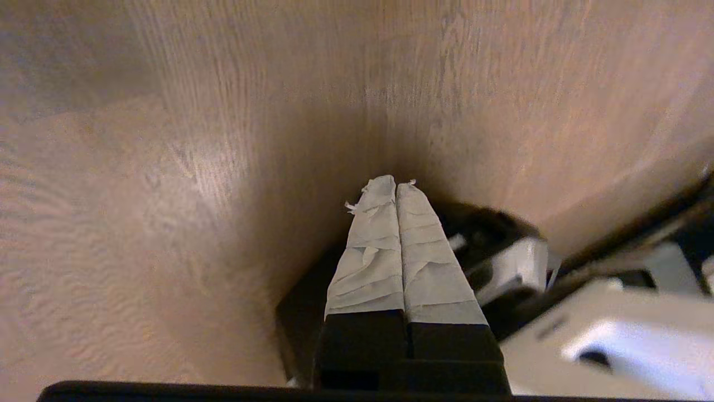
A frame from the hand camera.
Is the camera more than 0.84 m away from point x=247, y=97? Return a boolean.

false

Which is farther from the spot the photo was taken from, point x=346, y=151 or point x=83, y=34?

point x=346, y=151

Work out how much farther point x=247, y=233 lies from the camera than point x=81, y=207 does.

about 0.140 m

